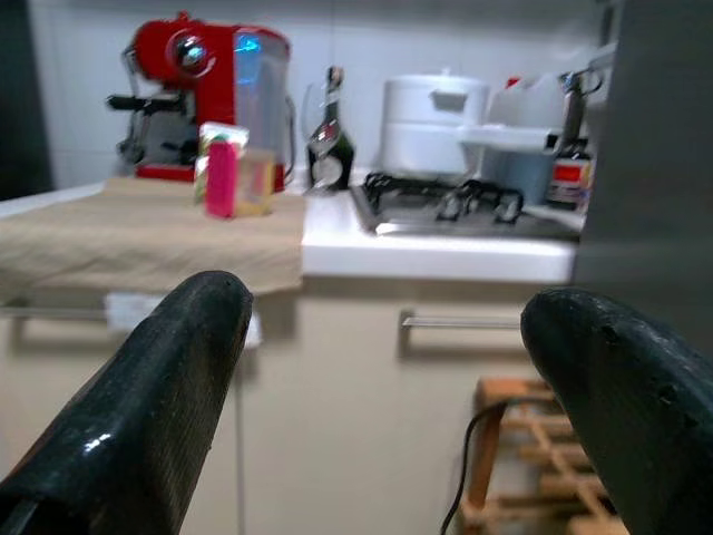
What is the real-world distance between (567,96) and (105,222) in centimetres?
81.0

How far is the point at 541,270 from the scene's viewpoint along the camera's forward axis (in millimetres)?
507

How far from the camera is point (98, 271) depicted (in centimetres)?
45.9

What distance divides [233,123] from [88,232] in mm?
387

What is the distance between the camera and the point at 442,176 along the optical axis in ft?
2.644

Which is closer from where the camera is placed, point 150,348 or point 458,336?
point 150,348

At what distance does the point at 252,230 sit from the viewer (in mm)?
510

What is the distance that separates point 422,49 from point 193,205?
24.57 inches

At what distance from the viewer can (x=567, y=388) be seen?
8.8 cm

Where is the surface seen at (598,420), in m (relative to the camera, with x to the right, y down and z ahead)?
(0.043, 0.028, 0.078)

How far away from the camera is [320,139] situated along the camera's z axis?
86.1 cm

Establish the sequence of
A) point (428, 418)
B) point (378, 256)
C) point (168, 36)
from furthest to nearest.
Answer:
point (168, 36)
point (428, 418)
point (378, 256)

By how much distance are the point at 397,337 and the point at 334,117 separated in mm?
535

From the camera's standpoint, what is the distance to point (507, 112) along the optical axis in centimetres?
88.8

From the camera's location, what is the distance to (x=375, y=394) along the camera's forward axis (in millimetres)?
557

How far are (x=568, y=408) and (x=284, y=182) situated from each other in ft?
2.805

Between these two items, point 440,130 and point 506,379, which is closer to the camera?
point 506,379

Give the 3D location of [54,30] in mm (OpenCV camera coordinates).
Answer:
(-608, -472, 918)

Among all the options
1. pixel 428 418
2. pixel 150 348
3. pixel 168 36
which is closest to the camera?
pixel 150 348

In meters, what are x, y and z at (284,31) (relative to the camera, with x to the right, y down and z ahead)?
(-0.145, -0.485, 0.945)

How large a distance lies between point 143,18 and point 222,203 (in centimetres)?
62.1

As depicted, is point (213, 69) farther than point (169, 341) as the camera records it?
Yes

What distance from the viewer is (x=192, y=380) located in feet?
0.233
